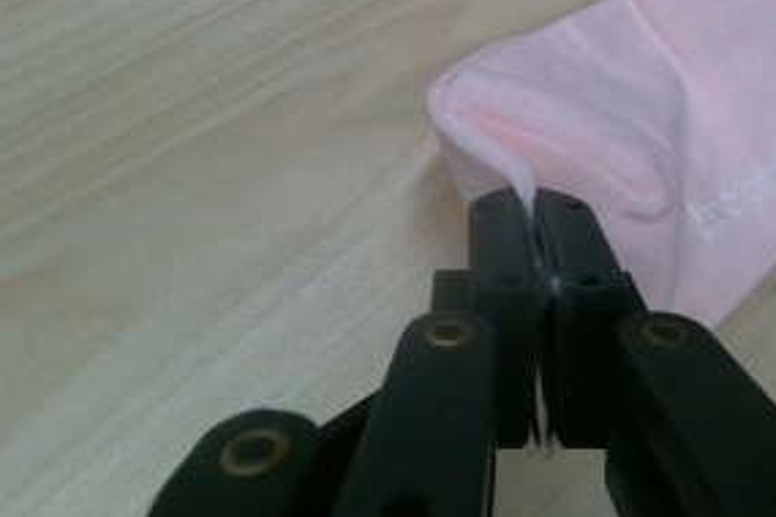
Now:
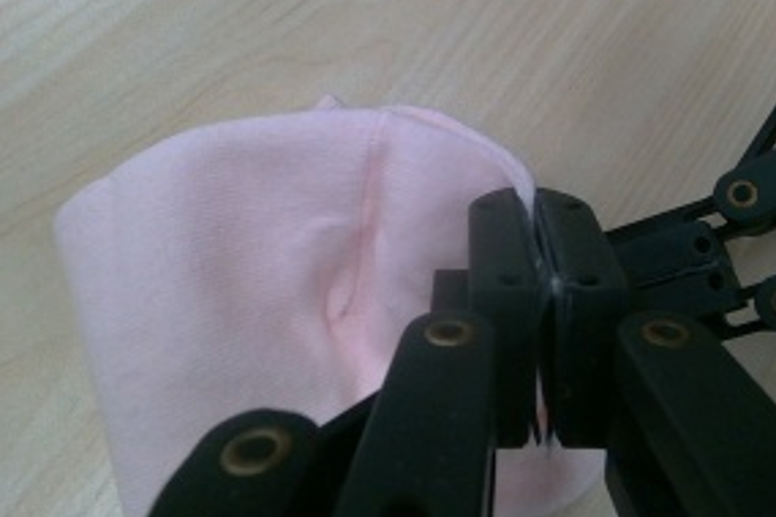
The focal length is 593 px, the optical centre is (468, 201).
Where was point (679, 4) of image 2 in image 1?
out of view
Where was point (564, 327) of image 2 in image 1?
on the gripper
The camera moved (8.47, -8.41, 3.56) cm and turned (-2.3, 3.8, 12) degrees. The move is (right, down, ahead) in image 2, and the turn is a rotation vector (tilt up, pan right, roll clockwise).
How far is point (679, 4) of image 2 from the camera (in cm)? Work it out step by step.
Match in image 1: out of view, so can't triangulate
Estimated depth ≈ 18.3 cm
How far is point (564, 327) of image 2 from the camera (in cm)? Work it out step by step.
Match in image 1: it moves with the camera, so can't triangulate
Estimated depth ≈ 7.2 cm
